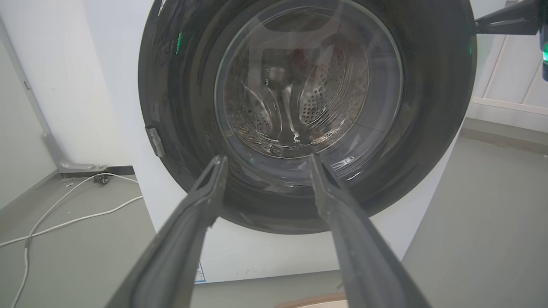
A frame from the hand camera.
Where in the image can you see the washing machine door?
Answer:
column 427, row 128
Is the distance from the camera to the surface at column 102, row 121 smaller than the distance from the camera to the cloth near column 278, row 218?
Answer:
not in view
